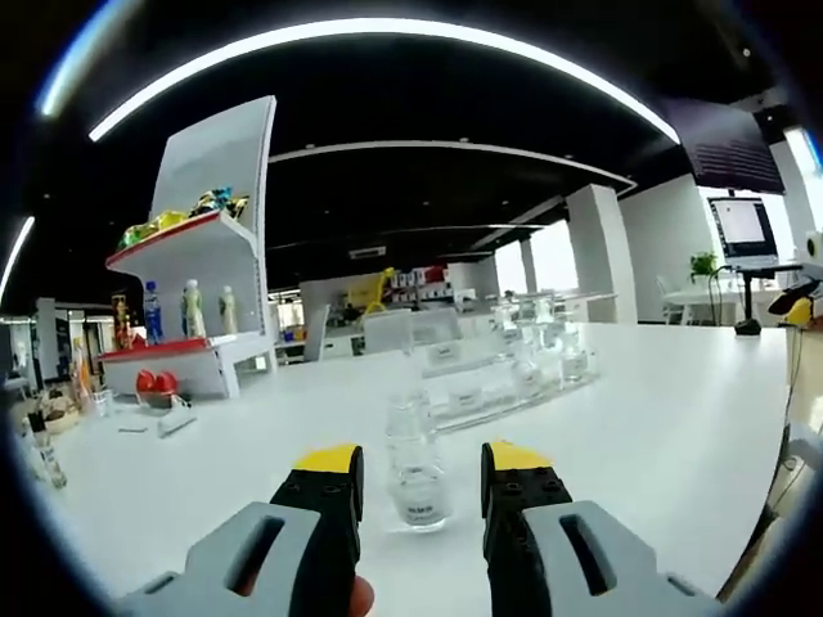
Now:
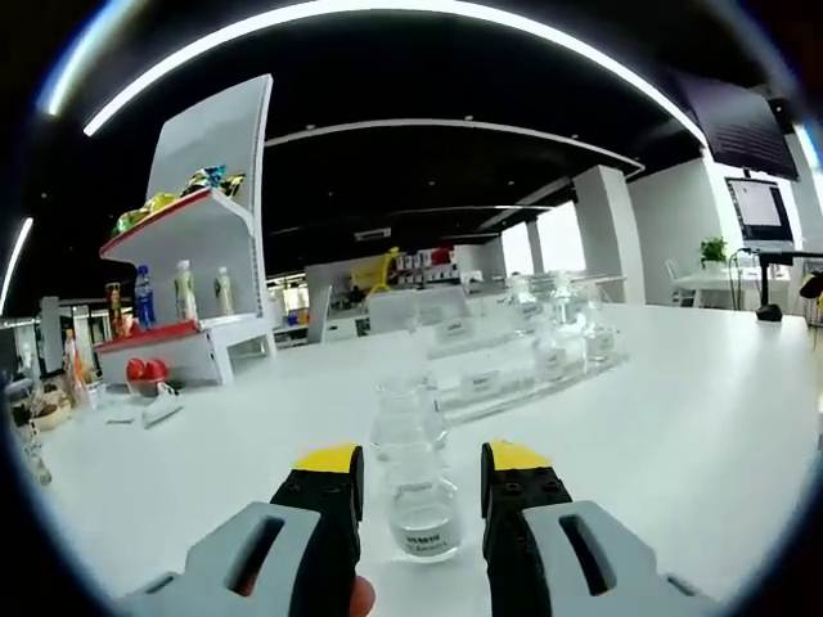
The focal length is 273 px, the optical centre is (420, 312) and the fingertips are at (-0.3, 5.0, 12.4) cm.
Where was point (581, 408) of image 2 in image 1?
[554, 419]
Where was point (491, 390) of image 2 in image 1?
[476, 404]
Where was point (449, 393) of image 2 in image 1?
[440, 408]
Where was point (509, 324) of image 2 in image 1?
[493, 348]
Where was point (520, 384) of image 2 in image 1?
[500, 401]
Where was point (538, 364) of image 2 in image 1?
[516, 383]
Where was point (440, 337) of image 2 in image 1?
[432, 359]
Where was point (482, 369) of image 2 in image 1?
[468, 387]
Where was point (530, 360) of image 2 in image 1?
[509, 380]
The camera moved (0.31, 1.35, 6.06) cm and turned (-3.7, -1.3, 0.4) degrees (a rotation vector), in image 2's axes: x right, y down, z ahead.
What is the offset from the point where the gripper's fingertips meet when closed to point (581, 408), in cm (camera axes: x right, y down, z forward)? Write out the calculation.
Match in image 1: (554, 419)
Lens distortion: too large to triangulate
Depth ≈ 25.3 cm
Right of the camera ≈ 18.2 cm
Down from the camera ≈ 10.7 cm
From the fingertips = (right, down, depth) - fingertips = (18.2, 10.7, 25.3) - (-0.3, 5.0, 12.4) = (18.5, 5.7, 12.9) cm
If I closed now, would that point be between the fingertips? no
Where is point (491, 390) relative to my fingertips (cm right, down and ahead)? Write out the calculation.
Match in image 1: (476, 404)
Lens distortion: small
Without the rotation = (476, 404) rotated by (3.7, 1.3, -0.4) degrees = (482, 385)
Parallax in x = 482 - 491 = -9 px, too small to triangulate
Depth ≈ 29.7 cm
Right of the camera ≈ 8.3 cm
Down from the camera ≈ 8.9 cm
From the fingertips = (right, down, depth) - fingertips = (8.3, 8.9, 29.7) - (-0.3, 5.0, 12.4) = (8.6, 3.9, 17.3) cm
If I closed now, would that point be between the fingertips? no
